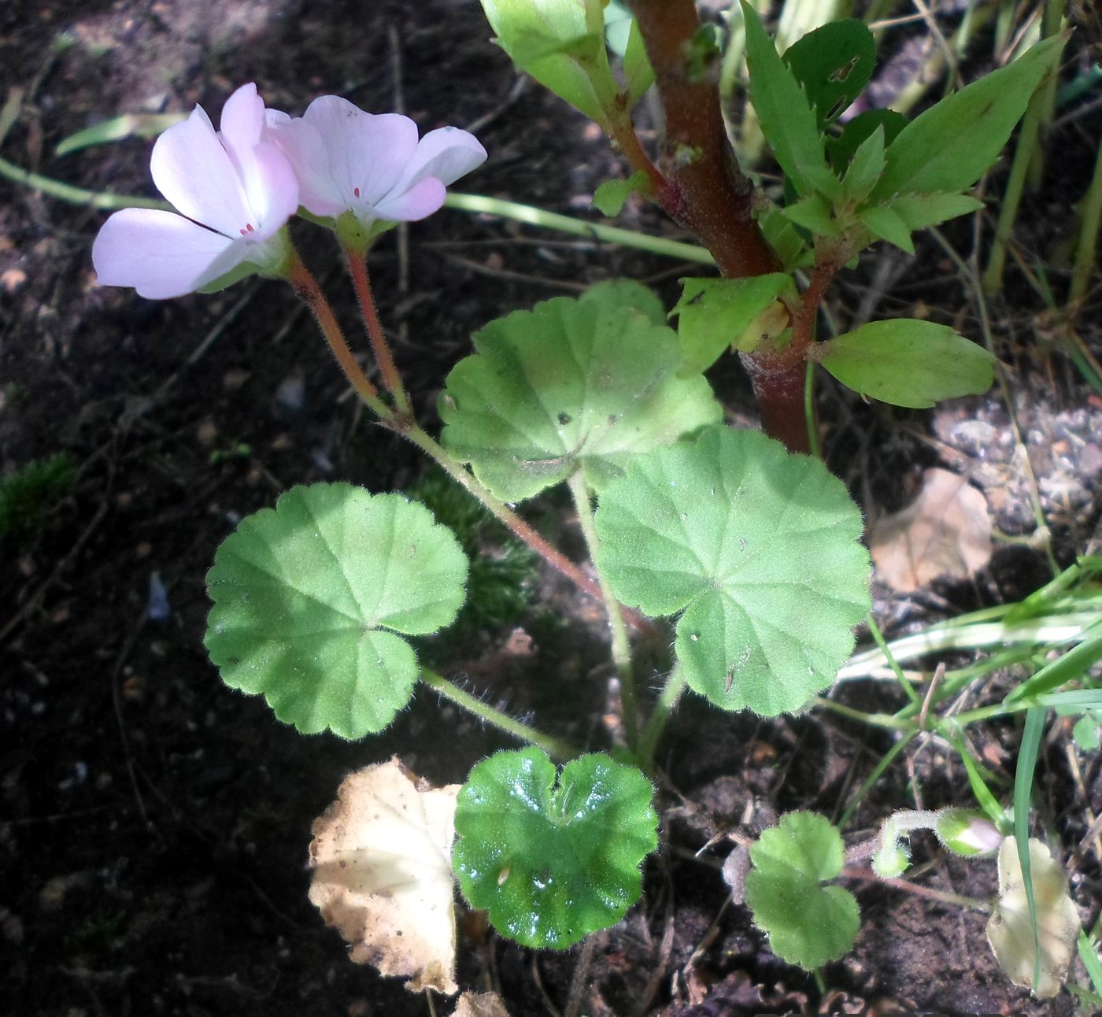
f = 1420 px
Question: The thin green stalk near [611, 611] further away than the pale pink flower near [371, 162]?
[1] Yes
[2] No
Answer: 1

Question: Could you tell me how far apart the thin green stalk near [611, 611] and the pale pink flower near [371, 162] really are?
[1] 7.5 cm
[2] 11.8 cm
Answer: 1

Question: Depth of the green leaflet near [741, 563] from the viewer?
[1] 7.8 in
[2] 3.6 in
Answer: 1

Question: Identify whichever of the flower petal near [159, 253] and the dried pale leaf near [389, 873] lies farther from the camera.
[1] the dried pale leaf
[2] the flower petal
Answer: 1

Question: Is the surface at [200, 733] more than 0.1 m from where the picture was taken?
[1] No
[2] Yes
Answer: 2

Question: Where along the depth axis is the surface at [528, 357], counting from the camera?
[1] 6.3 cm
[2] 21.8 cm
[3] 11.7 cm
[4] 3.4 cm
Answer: 2

